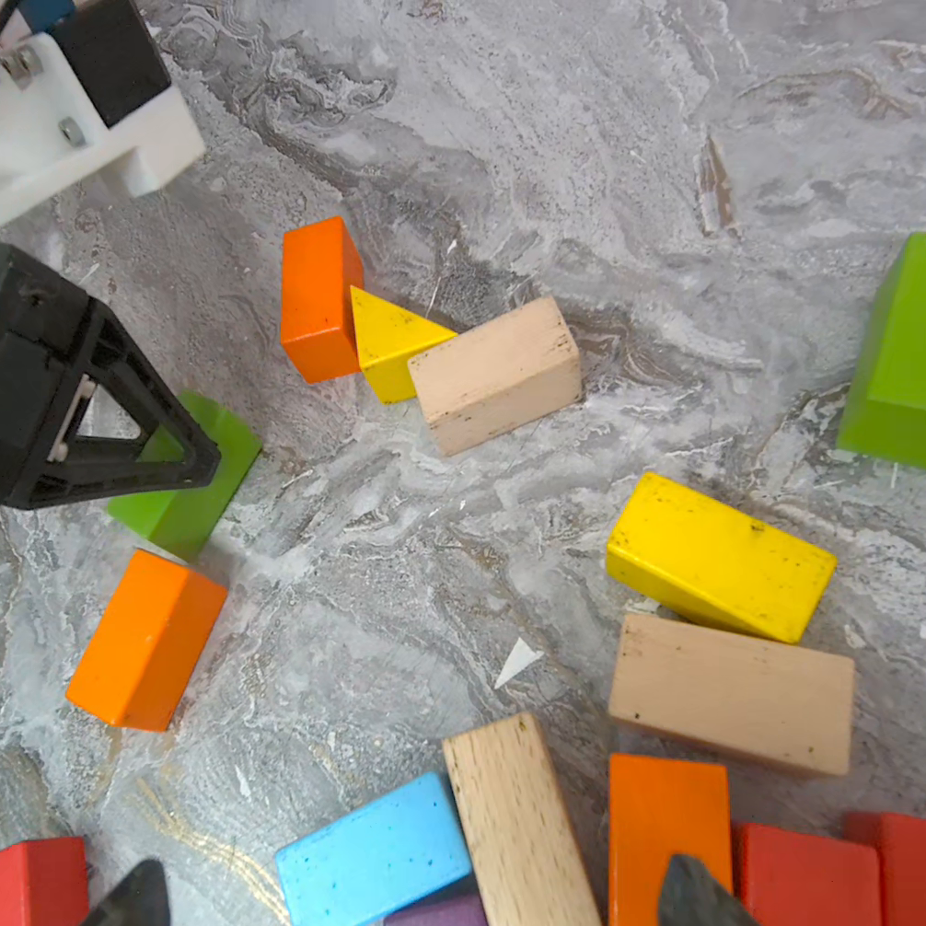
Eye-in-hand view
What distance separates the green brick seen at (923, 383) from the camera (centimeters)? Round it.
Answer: 18 centimeters
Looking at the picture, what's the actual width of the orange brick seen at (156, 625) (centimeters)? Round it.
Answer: 4 centimeters
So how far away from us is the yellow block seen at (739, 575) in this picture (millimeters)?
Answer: 182 millimeters
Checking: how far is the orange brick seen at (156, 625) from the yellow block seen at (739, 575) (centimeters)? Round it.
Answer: 20 centimeters
